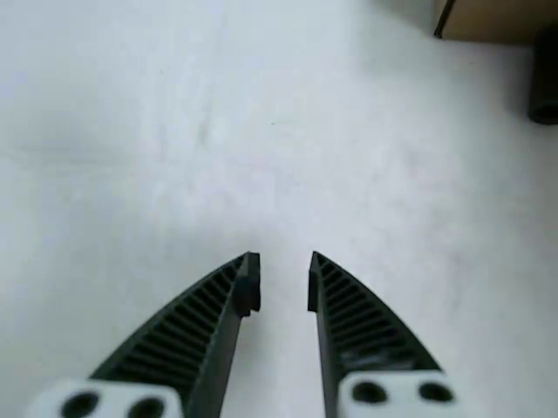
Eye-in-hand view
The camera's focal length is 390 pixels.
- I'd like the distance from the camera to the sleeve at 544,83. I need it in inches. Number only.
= 6.1
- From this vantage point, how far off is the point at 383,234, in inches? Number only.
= 6.2
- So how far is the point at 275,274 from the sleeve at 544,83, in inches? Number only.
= 5.2
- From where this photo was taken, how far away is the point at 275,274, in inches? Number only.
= 6.2
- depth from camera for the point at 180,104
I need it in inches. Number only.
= 7.2
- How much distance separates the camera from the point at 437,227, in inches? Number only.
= 6.2
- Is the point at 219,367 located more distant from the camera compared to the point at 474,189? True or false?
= false
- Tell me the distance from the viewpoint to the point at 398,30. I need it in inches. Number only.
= 7.4
